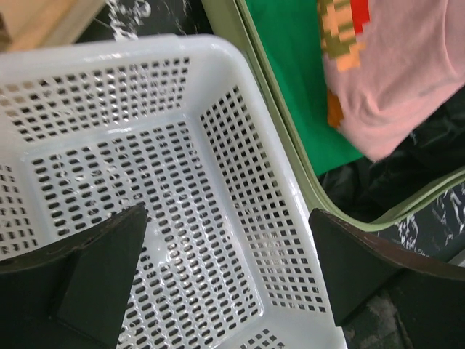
Q: how far forward along the gripper's axis is the green garment at x=286, y=23 relative to the finger tips
(Unit: inches) No need to be exact. Return JSON.
A: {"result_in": 13}
Q: Give me the side offset to the white basket at x=155, y=121, measured from the fingertips. (Unit: inches) No need to be exact. Return JSON. Use signs: + is right.
A: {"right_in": -4}
Q: Check: the green garment at x=286, y=23 lies to the left of the end effector? Return JSON.
A: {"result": false}
Q: How far away from the viewer does the white basket at x=155, y=121 sit (inches)? No need to be exact. Return JSON.
A: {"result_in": 13}
